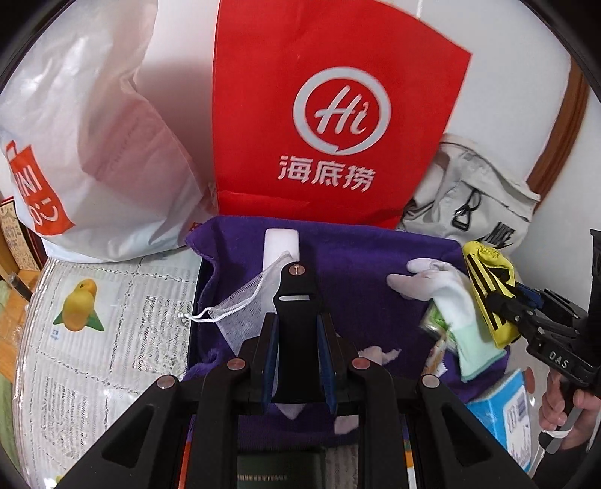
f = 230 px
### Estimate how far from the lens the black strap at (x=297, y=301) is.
5.0 in

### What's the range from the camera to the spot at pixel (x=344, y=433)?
5.0 in

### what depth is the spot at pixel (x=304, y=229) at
9.7 in

